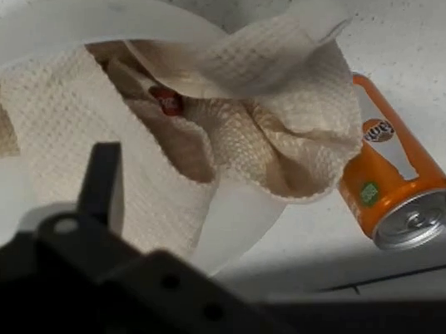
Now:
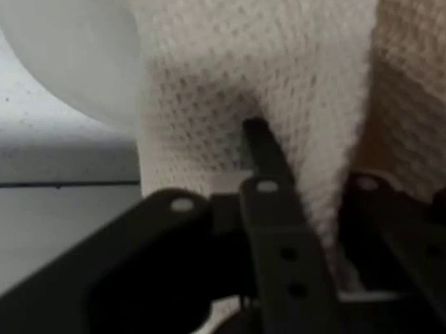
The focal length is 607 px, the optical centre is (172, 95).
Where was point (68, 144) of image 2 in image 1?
hidden
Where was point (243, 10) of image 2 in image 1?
hidden
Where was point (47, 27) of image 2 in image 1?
out of view
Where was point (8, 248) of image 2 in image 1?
out of view
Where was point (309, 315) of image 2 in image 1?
on the gripper
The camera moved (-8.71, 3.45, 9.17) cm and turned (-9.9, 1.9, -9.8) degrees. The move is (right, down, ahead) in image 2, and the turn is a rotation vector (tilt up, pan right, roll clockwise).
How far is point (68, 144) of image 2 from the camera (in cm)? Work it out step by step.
In image 1: hidden, so can't triangulate
Depth by eye ≈ 41.0 cm
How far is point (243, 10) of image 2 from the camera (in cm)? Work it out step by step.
In image 1: hidden, so can't triangulate
Depth by eye ≈ 14.8 cm
